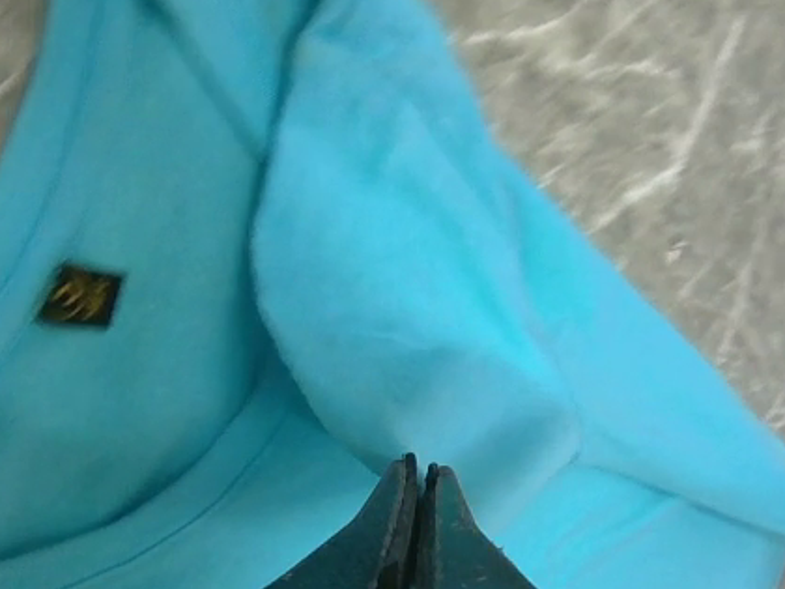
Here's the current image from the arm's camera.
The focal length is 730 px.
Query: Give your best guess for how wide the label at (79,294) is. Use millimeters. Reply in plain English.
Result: The width across the label at (79,294) works out to 16mm.
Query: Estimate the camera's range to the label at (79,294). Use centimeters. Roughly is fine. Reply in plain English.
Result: From the lens, the label at (79,294) is about 18cm away.
